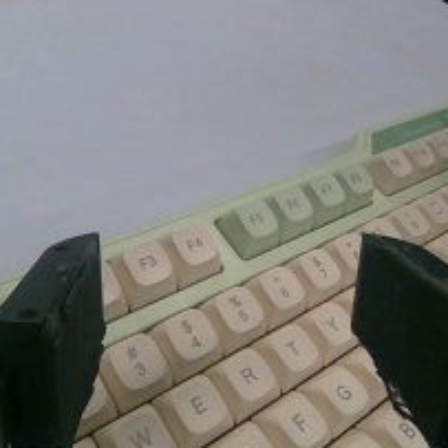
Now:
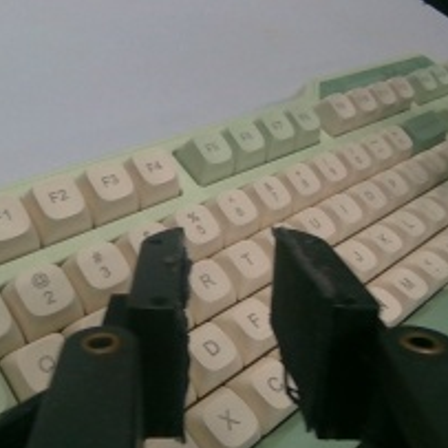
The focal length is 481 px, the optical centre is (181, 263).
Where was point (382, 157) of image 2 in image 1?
[442, 221]
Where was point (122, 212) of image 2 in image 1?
[159, 295]
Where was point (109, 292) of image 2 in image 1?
[143, 392]
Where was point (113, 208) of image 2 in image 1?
[150, 293]
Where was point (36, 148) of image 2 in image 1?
[74, 208]
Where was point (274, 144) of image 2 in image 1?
[323, 211]
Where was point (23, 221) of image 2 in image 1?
hidden
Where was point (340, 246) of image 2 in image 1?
hidden
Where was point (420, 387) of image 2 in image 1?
on the gripper
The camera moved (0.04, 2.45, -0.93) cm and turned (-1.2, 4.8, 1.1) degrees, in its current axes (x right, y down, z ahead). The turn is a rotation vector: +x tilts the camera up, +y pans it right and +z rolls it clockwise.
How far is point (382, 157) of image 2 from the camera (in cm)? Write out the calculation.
Match in image 1: (442, 221)
Lens distortion: small
Corrected for the turn = (442, 221) rotated by (1.2, -4.8, -1.1) degrees = (392, 208)
Shift in y = 208 - 157 = 51 px
Pixels from centre = 208 - 263 = -55 px
Depth = (focal length × move down - pixels from centre × move ahead) / shift = (481 × 2.45 - (-55) × (-0.93)) / 51 = (1178.45 - 51.15) / 51 = 1127.3 / 51 = 22.1 cm
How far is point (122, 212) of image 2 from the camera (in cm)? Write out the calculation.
Match in image 1: (159, 295)
Lens distortion: small
Corrected for the turn = (159, 295) rotated by (1.2, -4.8, -1.1) degrees = (119, 286)
Shift in y = 286 - 212 = 74 px
Pixels from centre = 286 - 263 = 23 px
Depth = (focal length × move down - pixels from centre × move ahead) / shift = (481 × 2.45 - 23 × (-0.93)) / 74 = (1178.45 - (-21.39)) / 74 = 1199.84 / 74 = 16.2 cm
